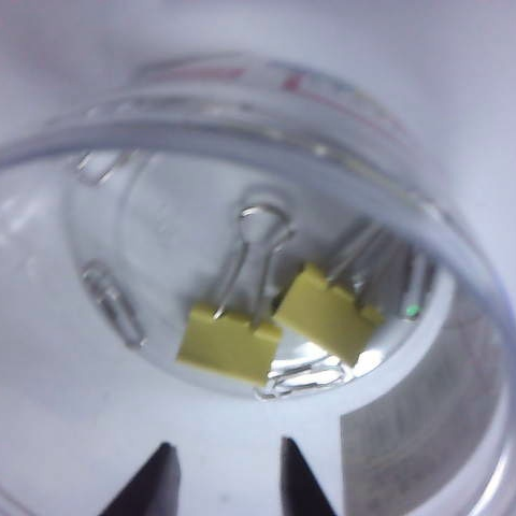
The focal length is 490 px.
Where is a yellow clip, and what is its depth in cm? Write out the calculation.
Position in the image: (317, 309)
Edge pixels: (289, 288), (367, 341)
Apparent size = √((367 - 289)² + (341 - 288)²) = 94 px
Physical size ≈ 2.4 cm
Distance = focal length × physical size / apparent size = 490 × 2.4 / 94 = 12.5 cm
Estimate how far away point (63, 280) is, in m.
0.139
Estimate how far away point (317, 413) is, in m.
0.154
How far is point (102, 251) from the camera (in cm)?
13.3
